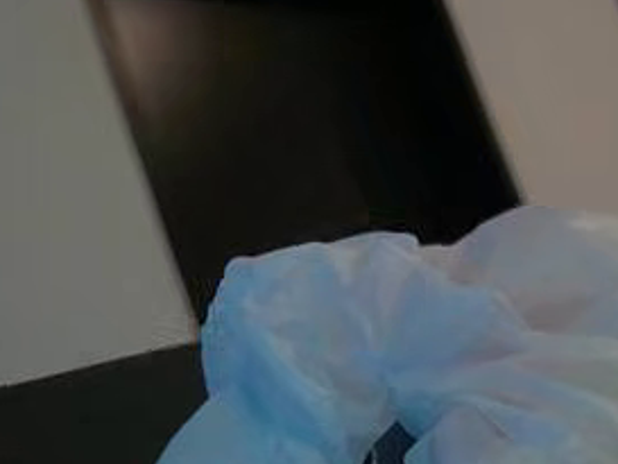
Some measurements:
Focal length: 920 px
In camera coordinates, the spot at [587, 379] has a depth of 8 cm.
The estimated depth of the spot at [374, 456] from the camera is 9 cm.
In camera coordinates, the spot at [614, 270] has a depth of 11 cm.
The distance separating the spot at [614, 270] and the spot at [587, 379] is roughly 3 cm.
